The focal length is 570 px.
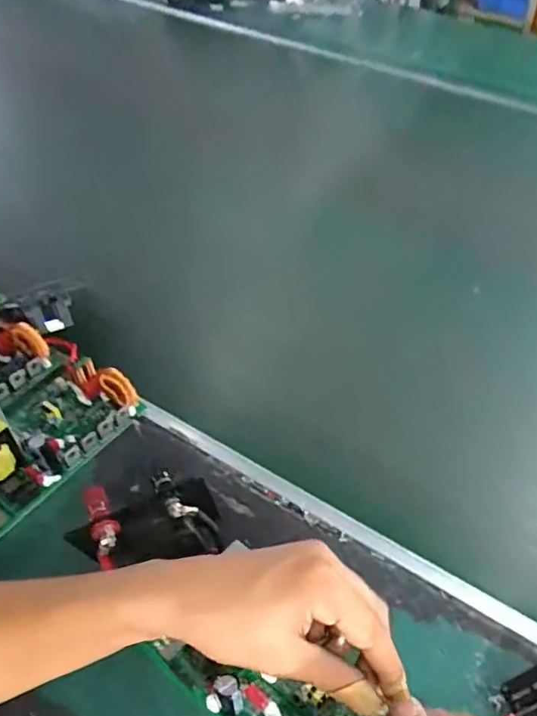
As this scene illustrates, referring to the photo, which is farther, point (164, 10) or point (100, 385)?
point (164, 10)

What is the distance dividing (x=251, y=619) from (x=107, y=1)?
4.830 ft

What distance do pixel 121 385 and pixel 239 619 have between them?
0.31 metres

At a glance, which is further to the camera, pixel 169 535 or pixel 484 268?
pixel 484 268

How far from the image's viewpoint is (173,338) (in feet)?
6.18

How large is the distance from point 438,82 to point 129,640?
1.11 m

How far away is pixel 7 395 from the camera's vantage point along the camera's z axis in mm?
550

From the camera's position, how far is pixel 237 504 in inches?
18.44

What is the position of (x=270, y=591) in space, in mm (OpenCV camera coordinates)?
(1, 119, 264)

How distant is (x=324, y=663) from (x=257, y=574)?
5.8cm

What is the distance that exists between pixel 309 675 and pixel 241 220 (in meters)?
1.53

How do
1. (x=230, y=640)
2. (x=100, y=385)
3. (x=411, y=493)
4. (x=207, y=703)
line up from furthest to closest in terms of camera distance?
(x=411, y=493), (x=100, y=385), (x=207, y=703), (x=230, y=640)

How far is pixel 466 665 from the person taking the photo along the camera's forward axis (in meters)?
0.36

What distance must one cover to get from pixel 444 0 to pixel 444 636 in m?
2.74

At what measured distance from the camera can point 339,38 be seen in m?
1.38

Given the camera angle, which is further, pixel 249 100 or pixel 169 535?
pixel 249 100

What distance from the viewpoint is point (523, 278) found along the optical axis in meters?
1.34

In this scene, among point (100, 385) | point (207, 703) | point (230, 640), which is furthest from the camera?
point (100, 385)

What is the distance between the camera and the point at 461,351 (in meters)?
1.45

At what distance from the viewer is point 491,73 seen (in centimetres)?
120.7

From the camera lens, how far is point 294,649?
0.854 feet

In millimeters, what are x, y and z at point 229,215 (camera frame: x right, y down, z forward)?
(-107, -343, 1697)

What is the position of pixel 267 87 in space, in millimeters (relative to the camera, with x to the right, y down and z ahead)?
(-4, -529, 1395)
